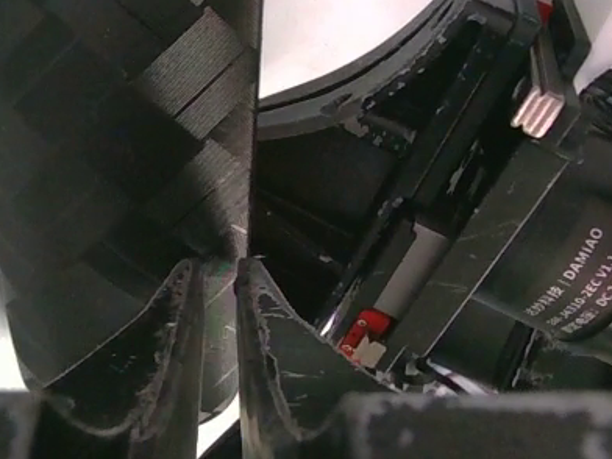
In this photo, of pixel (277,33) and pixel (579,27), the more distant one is pixel (277,33).
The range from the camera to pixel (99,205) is 158 mm.
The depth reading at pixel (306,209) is 188 mm.
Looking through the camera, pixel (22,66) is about 144 mm away.
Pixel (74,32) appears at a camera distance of 140 mm.
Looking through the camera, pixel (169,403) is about 74 mm away.
